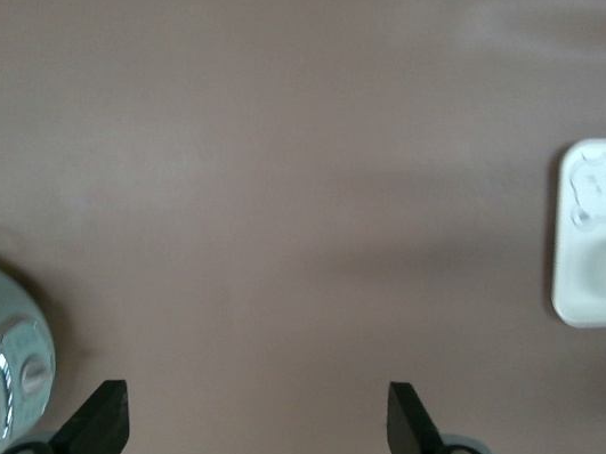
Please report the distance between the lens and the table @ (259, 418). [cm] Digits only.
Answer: 54.9
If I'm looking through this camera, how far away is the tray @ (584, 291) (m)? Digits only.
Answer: 0.554
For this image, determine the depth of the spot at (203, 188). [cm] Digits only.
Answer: 51.6
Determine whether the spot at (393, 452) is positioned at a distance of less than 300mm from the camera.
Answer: Yep.
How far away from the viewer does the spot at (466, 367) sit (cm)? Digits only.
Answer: 55.8
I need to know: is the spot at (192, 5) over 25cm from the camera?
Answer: Yep.
